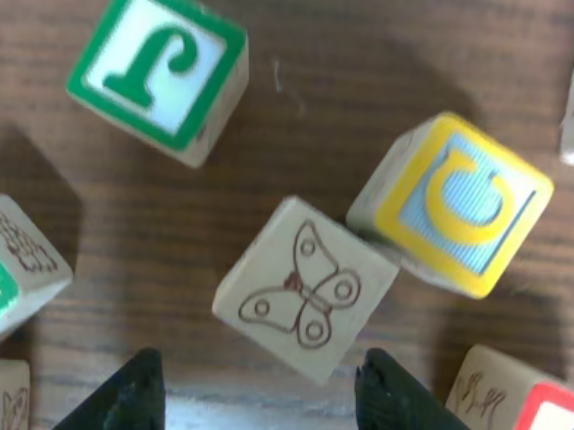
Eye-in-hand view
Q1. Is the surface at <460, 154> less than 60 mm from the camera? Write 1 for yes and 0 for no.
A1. 0

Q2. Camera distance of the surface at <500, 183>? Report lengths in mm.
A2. About 103 mm.

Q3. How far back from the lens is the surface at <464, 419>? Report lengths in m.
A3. About 0.121 m.

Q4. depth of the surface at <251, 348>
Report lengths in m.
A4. About 0.129 m.

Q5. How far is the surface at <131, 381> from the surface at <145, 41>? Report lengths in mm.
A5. About 68 mm.

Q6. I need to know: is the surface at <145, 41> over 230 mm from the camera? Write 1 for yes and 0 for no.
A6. 0

